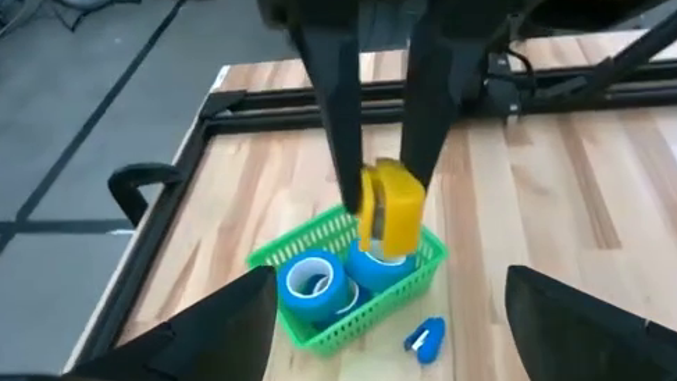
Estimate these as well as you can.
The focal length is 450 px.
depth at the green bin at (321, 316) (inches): 15.3
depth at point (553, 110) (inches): 22.3
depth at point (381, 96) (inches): 25.1
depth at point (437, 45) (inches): 5.3
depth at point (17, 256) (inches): 70.2
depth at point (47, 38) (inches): 127.9
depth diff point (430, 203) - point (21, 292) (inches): -45.1
